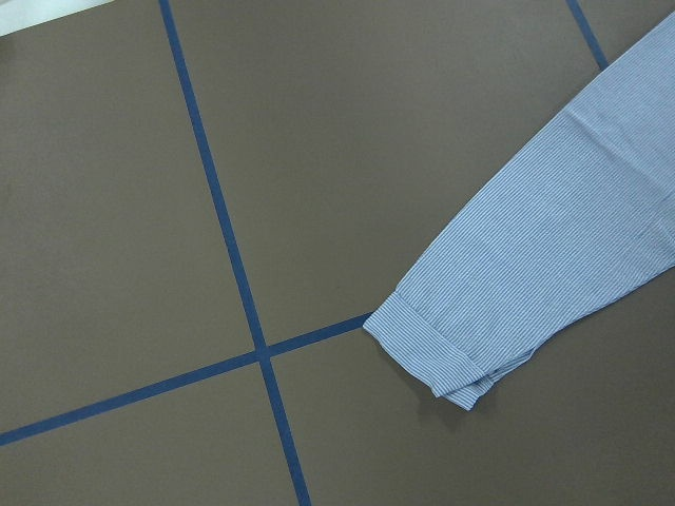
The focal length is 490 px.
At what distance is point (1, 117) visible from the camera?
0.493 m

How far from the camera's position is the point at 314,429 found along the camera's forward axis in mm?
424

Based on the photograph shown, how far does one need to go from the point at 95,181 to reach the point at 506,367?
42.2 cm

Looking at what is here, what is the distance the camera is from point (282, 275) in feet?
1.483

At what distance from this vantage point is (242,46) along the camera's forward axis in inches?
19.72

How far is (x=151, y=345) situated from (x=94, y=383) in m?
0.059

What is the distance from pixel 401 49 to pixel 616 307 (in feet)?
1.052

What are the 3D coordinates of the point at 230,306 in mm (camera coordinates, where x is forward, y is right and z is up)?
(448, -98, -46)

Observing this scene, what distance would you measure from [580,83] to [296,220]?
0.310 meters

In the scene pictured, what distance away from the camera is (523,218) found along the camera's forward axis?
17.93 inches

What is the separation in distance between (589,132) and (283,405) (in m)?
0.384

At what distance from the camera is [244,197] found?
0.468 metres

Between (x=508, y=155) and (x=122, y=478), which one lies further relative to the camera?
(x=508, y=155)

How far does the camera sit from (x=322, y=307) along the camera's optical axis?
44.5 centimetres

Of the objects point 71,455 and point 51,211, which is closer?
point 71,455

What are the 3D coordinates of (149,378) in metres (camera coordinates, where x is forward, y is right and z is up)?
(0.436, -0.168, -0.110)

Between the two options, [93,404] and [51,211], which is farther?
[51,211]

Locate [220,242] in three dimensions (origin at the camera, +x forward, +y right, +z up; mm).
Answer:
(460, -110, 12)

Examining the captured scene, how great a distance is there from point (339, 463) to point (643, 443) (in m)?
0.259

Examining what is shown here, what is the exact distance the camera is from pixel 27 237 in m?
0.466

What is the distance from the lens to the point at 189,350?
440 millimetres
